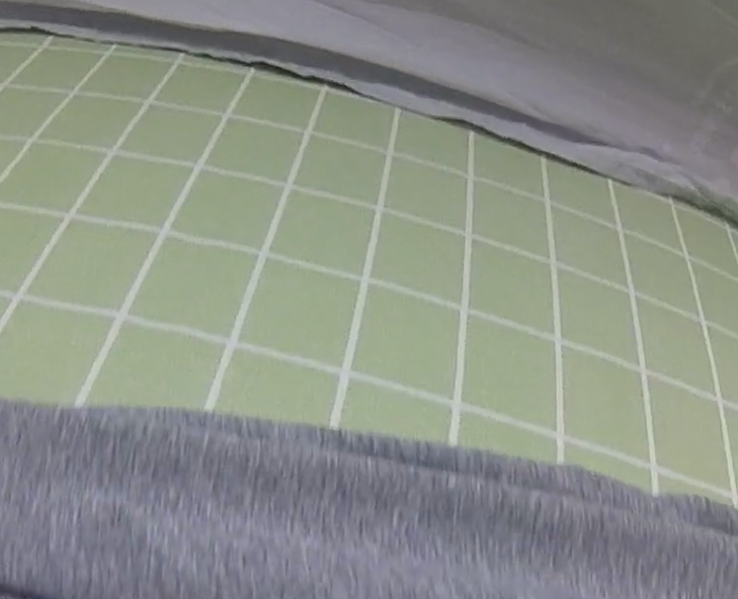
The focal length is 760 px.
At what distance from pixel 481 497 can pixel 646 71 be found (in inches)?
10.94

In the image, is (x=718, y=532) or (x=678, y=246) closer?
(x=718, y=532)

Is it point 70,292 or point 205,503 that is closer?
point 205,503

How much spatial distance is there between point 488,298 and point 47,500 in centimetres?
18.1

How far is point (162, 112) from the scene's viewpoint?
1.113 feet

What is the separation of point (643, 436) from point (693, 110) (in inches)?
8.49

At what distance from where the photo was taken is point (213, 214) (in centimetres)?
29.2

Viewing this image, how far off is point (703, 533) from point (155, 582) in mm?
167

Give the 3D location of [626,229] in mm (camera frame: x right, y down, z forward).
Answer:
(126, -40, 358)

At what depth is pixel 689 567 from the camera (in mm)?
210

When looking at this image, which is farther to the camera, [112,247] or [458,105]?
[458,105]

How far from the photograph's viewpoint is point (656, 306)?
1.056 ft

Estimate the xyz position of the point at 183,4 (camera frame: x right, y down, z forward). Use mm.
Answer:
(-90, -164, 382)

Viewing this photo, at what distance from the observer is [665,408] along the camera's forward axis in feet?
0.91

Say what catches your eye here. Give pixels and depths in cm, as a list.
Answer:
- heather-grey knit garment (120, 586): 16.4 cm

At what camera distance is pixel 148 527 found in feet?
0.57

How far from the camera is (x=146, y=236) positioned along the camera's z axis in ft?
0.91

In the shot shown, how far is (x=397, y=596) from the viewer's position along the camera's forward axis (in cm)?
18.1
